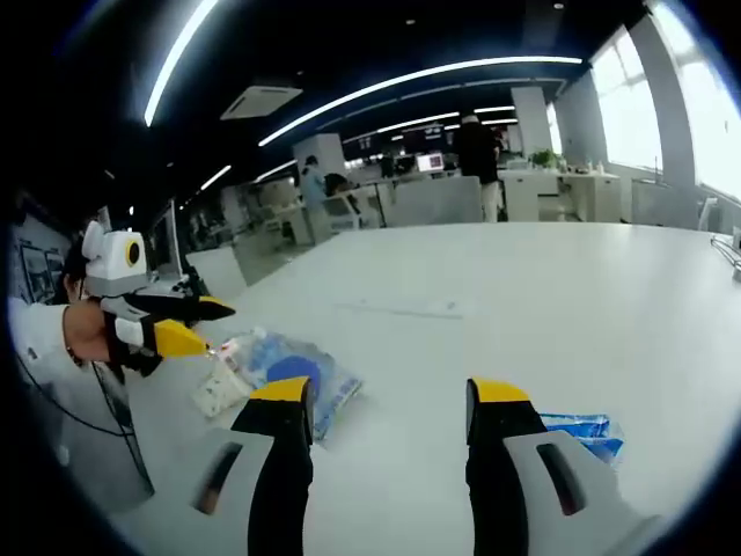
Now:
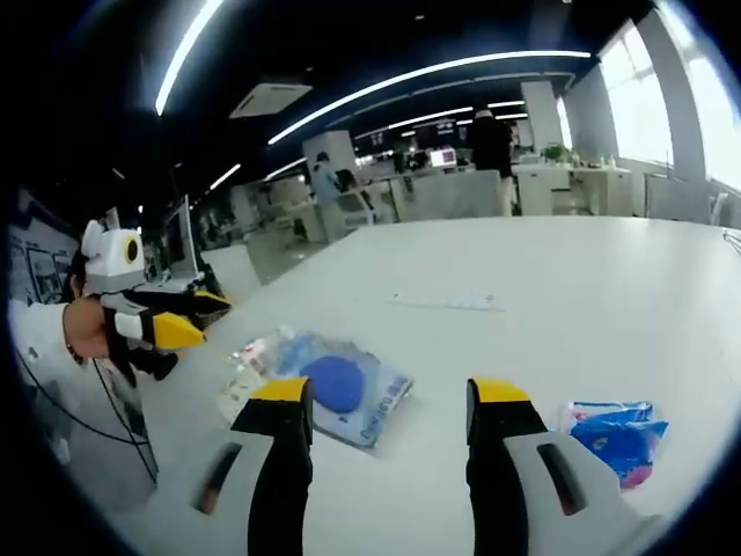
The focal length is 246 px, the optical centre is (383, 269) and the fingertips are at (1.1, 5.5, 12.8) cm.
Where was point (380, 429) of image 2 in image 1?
[329, 423]
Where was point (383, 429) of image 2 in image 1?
[332, 423]
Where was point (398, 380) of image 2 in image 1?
[350, 380]
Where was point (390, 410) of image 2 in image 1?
[340, 407]
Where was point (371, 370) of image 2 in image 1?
[327, 370]
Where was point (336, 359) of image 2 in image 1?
[299, 359]
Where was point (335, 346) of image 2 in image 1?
[298, 347]
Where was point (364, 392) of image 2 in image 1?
[320, 390]
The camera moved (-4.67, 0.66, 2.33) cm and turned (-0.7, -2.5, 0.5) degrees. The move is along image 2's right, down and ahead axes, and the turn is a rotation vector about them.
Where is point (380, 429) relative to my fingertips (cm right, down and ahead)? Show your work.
Match in image 1: (329, 423)
Lens distortion: too large to triangulate
Estimated depth ≈ 22.5 cm
Right of the camera ≈ -0.3 cm
Down from the camera ≈ 17.2 cm
Offset = (right, down, depth) - fingertips = (-0.3, 17.2, 22.5) - (1.1, 5.5, 12.8) = (-1.4, 11.7, 9.7) cm
Between the fingers? no
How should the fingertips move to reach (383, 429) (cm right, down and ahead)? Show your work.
Match in image 1: (332, 423)
Lens distortion: too large to triangulate
Estimated depth ≈ 24.5 cm
Right of the camera ≈ 0.0 cm
Down from the camera ≈ 18.8 cm
Offset = (right, down, depth) - fingertips = (0.0, 18.8, 24.5) - (1.1, 5.5, 12.8) = (-1.1, 13.3, 11.7) cm
Between the fingers? no
